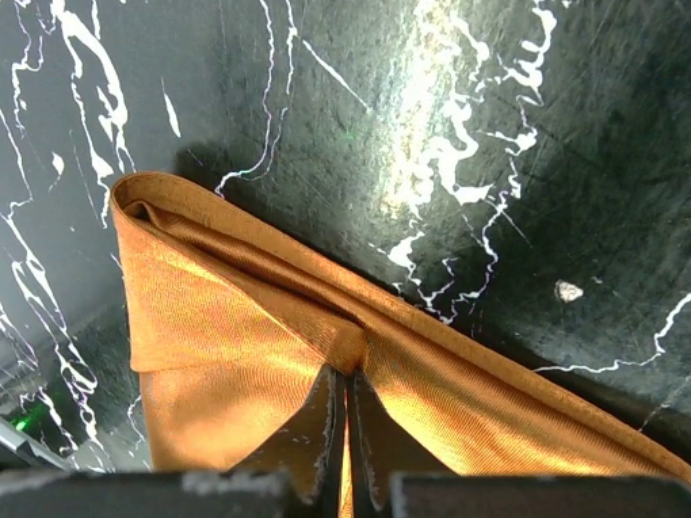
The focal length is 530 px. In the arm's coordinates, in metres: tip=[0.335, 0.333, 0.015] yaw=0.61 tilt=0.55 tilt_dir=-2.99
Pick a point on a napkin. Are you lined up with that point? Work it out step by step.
Napkin: at (225, 332)
Spot straight below the gripper: (356, 367)
Gap right in the picture ≈ -0.041 m
Gap up in the picture ≈ 0.003 m
Picture right, in the arm's axes = (cos(yaw), sin(yaw)) = (cos(0.61), sin(0.61)) = (0.820, 0.573)
Picture up, in the arm's axes = (-sin(yaw), cos(yaw)) = (-0.573, 0.820)
Move = gap right × picture right + gap up × picture up = -0.041 × (0.820, 0.573) + 0.003 × (-0.573, 0.820) = (-0.035, -0.021) m
Goal = tip + move = (0.335, 0.333) + (-0.035, -0.021) = (0.300, 0.312) m
Distance to move = √((-0.035)² + (-0.021)²) = 0.041 m
Lined up (within 0.02 m)? 0.041 ≥ 0.02, so no
